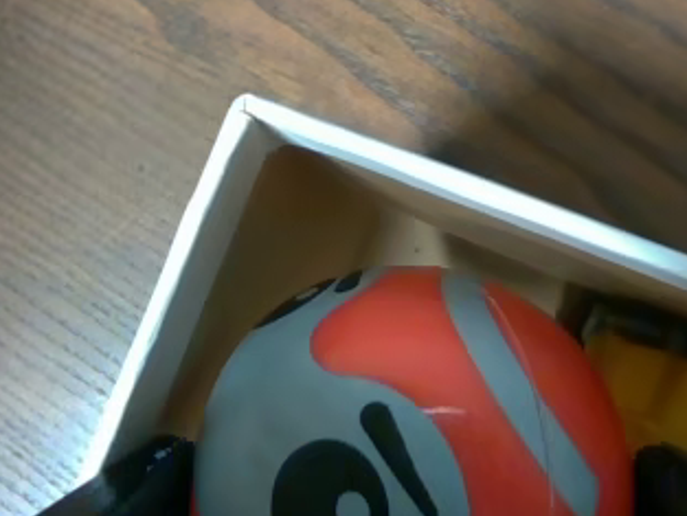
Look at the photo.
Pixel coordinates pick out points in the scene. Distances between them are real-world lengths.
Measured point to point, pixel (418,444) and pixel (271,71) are 13.3cm apart.
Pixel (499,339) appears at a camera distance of 8.2cm.
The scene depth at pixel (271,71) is 18.9cm.
